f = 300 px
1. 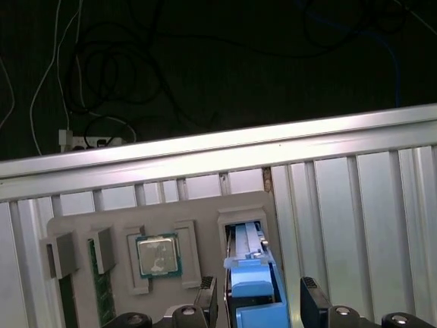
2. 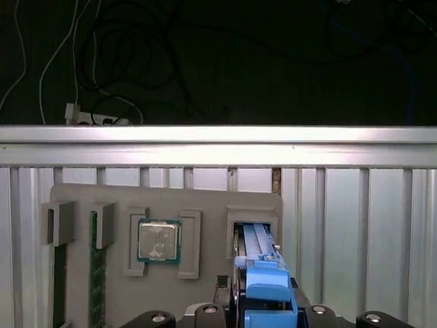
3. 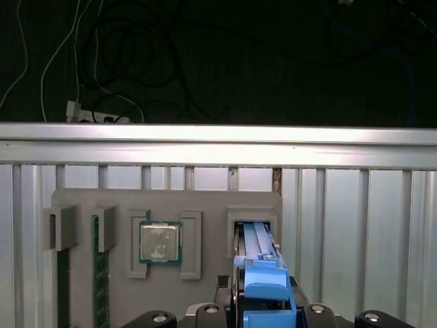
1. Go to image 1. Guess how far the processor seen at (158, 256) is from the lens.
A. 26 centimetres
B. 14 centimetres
A
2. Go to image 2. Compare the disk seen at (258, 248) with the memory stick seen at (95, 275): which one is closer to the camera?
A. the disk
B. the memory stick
A
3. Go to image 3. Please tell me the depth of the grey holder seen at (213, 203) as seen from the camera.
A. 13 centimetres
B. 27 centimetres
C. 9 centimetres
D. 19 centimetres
B
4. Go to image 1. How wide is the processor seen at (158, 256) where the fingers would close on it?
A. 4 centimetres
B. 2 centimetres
A
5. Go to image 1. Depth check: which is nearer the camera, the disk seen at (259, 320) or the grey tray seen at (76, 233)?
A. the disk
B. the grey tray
A
